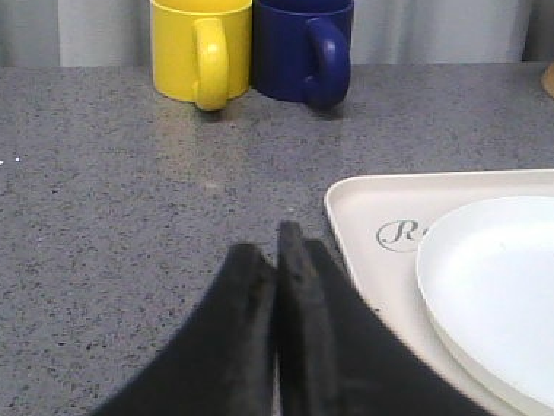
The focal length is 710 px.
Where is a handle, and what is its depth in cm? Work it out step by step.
Position in the image: (212, 85)
Edge pixels: (210, 18), (210, 110)
Span in pixels = 110 - 18 = 92 px
Real span ≈ 7.4 cm
Depth = focal length × real span / span in pixels = 710 × 7.4 / 92 = 57.1 cm
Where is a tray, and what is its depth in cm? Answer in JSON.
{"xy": [381, 216], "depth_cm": 46.7}
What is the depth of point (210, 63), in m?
0.563
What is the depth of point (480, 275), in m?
0.414
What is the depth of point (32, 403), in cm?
32.0
